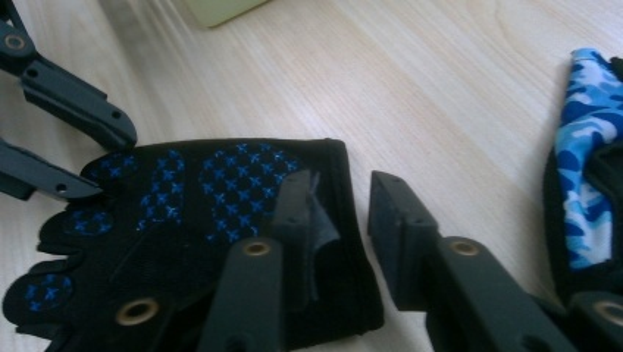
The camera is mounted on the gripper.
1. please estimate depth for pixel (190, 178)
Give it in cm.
Estimated at 12.2 centimetres.
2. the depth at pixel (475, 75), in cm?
14.1 centimetres or so.
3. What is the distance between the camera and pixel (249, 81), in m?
It's 0.150 metres away.
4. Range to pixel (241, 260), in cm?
Depth: 6.5 centimetres.
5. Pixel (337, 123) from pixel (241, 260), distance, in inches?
They're about 3.4 inches apart.
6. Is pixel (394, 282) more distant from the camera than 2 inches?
Yes
